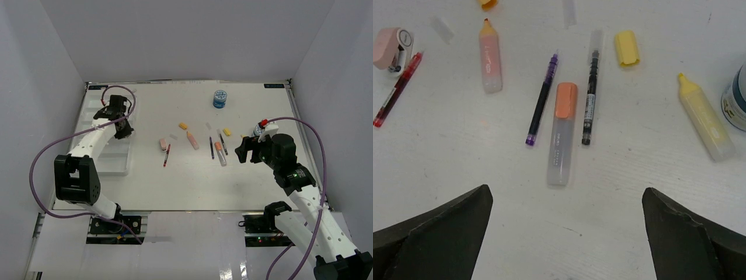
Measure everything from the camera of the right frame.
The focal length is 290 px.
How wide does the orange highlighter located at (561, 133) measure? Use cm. 2.6 cm
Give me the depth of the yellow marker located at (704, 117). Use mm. 293 mm
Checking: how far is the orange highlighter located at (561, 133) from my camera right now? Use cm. 32.1 cm
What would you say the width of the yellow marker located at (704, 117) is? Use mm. 25 mm
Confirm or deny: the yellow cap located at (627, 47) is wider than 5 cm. Nope
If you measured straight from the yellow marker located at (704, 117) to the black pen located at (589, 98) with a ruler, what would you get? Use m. 0.125 m
